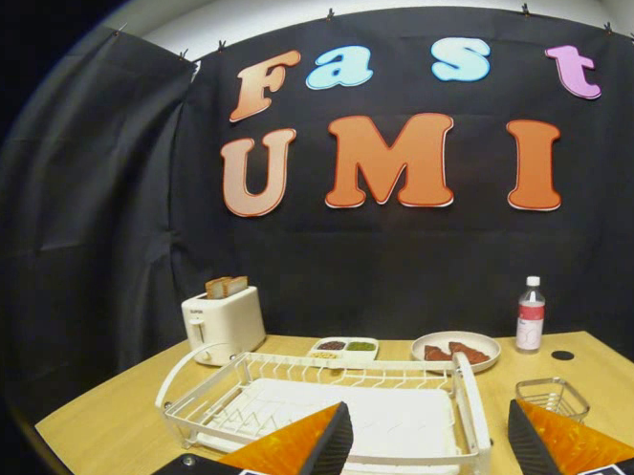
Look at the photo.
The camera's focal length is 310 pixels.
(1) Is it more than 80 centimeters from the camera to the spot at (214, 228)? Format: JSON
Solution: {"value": true}
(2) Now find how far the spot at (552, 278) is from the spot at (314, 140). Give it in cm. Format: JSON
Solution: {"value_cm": 79.6}
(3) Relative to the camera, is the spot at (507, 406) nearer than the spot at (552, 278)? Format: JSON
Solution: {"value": true}
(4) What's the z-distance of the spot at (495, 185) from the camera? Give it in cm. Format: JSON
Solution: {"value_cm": 69.8}
